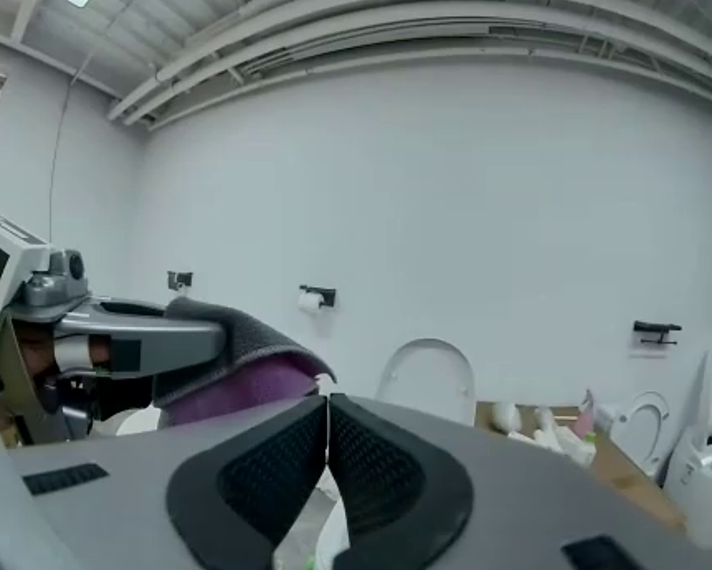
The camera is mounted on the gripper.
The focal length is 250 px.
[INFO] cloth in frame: True.
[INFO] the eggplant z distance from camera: Not in view.
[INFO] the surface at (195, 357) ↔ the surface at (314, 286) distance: 46.2 in.
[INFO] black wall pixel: Black wall not visible.
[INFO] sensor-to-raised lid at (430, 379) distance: 34.9 in.
